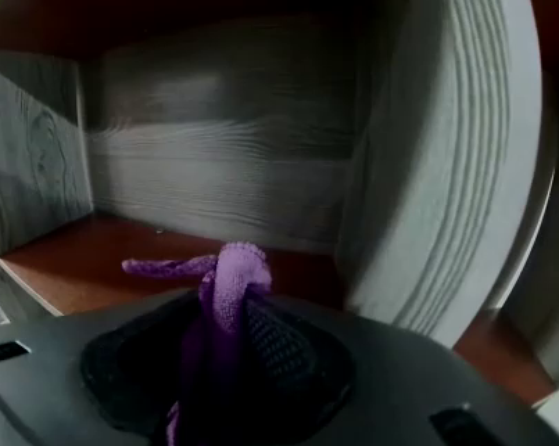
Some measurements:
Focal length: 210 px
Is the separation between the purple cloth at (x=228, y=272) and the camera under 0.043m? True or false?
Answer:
False
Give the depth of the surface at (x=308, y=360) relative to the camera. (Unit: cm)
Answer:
6.4cm
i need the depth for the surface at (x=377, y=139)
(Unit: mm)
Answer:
109mm
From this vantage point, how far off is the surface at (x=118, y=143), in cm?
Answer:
17.1cm
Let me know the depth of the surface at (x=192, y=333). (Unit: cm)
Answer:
9.4cm
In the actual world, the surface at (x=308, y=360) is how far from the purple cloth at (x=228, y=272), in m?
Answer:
0.055m
